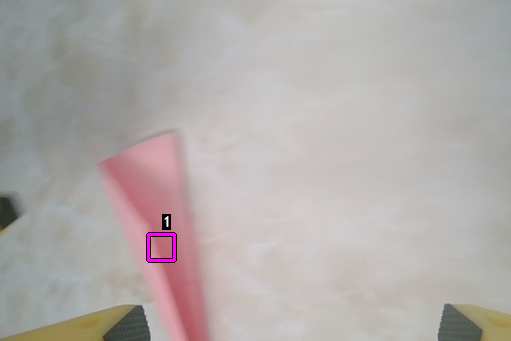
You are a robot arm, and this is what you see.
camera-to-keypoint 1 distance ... 24.7 cm
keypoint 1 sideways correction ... left: 9.1 cm
